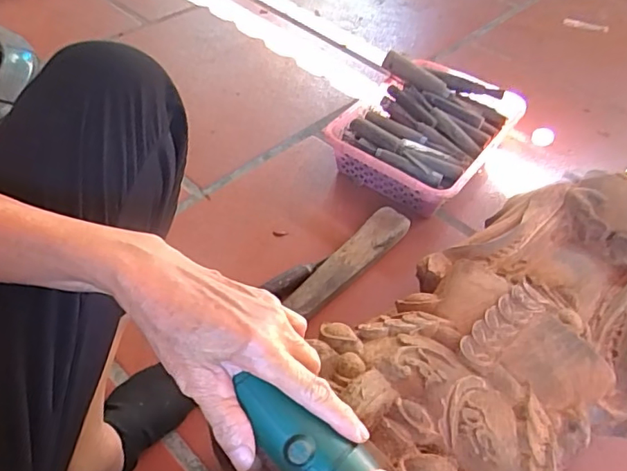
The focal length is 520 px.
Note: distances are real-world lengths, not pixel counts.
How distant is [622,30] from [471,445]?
127.8 centimetres

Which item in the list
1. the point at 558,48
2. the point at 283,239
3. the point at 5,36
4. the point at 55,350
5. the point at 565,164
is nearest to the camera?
the point at 55,350

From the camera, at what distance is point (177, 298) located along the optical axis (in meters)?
0.296

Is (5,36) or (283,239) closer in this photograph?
(283,239)

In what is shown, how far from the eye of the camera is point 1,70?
3.256ft

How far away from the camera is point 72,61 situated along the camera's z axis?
0.400 m

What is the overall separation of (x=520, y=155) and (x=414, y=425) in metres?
0.695

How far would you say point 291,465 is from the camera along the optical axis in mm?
295

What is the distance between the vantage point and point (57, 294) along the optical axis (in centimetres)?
34.0

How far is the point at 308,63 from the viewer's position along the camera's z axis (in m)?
1.129

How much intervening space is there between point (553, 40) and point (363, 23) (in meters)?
0.449

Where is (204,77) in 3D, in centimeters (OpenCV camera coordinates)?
(-22.7, -32.8, 108.4)

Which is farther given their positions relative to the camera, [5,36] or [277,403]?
[5,36]

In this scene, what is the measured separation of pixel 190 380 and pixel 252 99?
82.6 centimetres

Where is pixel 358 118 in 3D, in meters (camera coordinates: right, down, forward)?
(0.076, -0.199, 0.883)

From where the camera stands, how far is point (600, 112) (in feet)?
3.414

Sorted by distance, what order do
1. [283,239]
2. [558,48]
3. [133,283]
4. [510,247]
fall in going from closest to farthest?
1. [133,283]
2. [510,247]
3. [283,239]
4. [558,48]

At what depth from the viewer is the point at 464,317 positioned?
1.610ft

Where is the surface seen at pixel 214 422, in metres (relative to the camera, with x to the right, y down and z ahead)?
(-0.056, 0.107, 0.296)

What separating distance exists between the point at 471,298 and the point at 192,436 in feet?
1.124

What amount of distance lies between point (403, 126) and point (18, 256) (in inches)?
27.45

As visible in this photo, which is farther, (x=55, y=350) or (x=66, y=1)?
(x=66, y=1)

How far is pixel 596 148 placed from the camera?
99.5 centimetres
